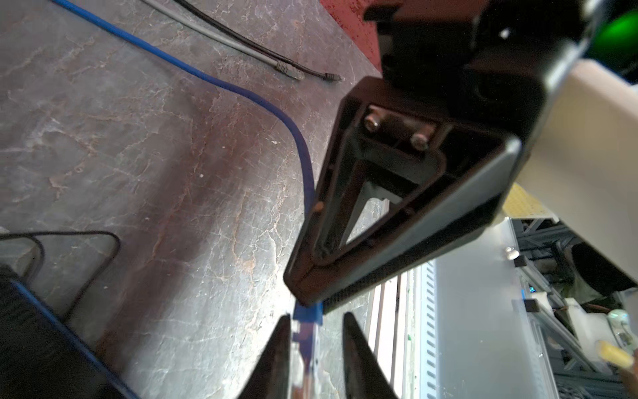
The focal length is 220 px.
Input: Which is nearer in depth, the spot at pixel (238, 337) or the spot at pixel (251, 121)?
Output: the spot at pixel (238, 337)
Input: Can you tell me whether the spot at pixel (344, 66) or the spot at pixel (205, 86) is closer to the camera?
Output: the spot at pixel (205, 86)
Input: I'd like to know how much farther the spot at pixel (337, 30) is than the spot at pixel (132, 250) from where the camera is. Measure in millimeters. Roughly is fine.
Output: 325mm
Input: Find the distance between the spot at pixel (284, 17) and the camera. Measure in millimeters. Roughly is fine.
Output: 378mm
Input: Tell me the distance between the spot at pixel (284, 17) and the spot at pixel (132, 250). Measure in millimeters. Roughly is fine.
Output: 395mm
